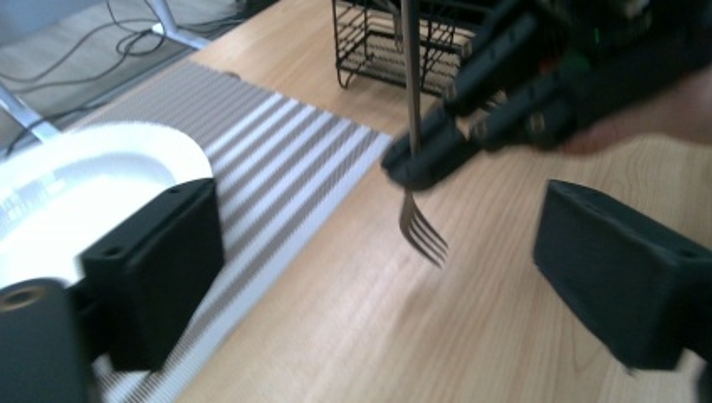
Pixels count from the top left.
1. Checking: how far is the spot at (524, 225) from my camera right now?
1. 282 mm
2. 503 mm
1
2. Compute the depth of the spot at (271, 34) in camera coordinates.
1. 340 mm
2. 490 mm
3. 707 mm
2
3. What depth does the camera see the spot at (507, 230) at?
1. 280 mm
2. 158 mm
1
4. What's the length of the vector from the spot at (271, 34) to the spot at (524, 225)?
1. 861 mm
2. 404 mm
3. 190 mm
2
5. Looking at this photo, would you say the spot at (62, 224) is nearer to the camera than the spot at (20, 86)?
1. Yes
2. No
1
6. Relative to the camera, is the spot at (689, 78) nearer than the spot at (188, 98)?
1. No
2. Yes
2
